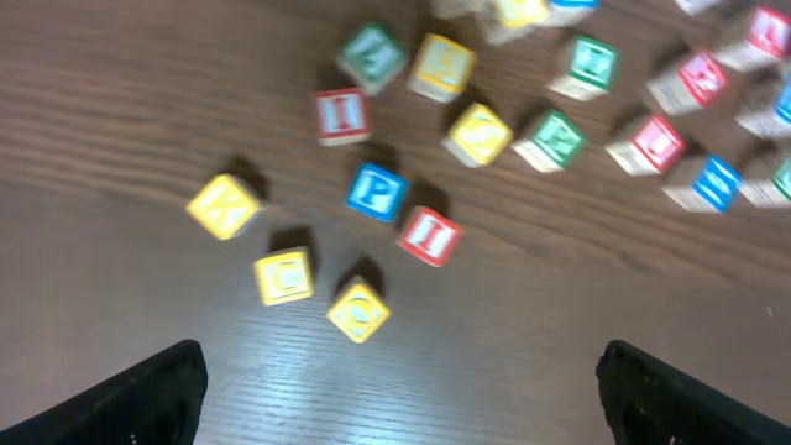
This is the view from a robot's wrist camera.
is the red-bordered cube at (x=433, y=233) thinner than 2 cm across
(yes/no) no
What distance is the red-bordered cube at (x=433, y=233) from the camera at (cm)? No need to be exact. Just the number. 26
